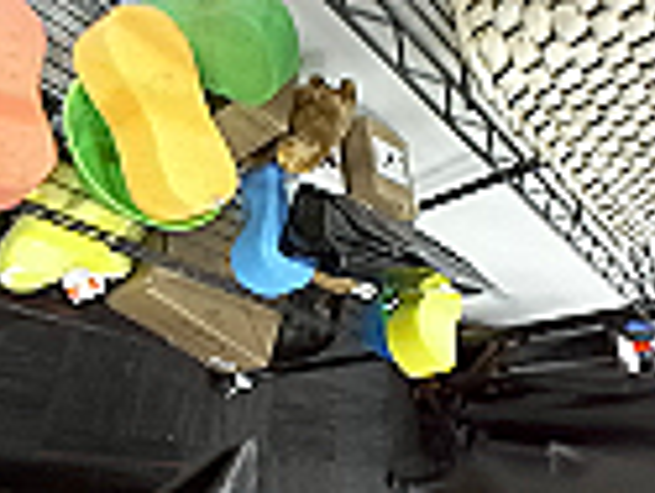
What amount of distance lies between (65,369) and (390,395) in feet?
3.836

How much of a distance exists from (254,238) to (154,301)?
30.3cm

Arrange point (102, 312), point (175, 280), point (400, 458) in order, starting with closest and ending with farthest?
point (175, 280)
point (102, 312)
point (400, 458)

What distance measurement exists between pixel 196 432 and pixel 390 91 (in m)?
0.925

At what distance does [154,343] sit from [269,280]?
608mm

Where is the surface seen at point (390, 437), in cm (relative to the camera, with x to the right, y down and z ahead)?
(23.0, 70.3, 171.1)

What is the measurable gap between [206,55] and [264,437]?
1.080 meters

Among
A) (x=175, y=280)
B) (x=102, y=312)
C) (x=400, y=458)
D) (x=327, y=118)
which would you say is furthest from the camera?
(x=400, y=458)

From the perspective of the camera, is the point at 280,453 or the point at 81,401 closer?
the point at 81,401

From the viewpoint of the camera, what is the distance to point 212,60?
1.726 ft

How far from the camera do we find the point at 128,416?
3.434ft

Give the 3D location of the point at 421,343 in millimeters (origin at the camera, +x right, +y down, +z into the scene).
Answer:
(147, 152, 736)

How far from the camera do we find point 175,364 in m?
1.169

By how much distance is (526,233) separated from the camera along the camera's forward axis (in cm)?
107.1

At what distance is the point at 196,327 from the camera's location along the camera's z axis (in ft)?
2.911

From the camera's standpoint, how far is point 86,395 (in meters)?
0.995

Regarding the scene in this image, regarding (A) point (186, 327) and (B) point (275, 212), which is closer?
(B) point (275, 212)

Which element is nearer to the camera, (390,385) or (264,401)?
(264,401)

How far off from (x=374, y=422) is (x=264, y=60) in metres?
1.429

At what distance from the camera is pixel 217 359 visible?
98.3cm

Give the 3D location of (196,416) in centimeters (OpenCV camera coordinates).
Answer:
(-33.2, 43.2, 116.9)

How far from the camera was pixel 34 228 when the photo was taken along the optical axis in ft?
2.436

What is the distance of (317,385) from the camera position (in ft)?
4.938
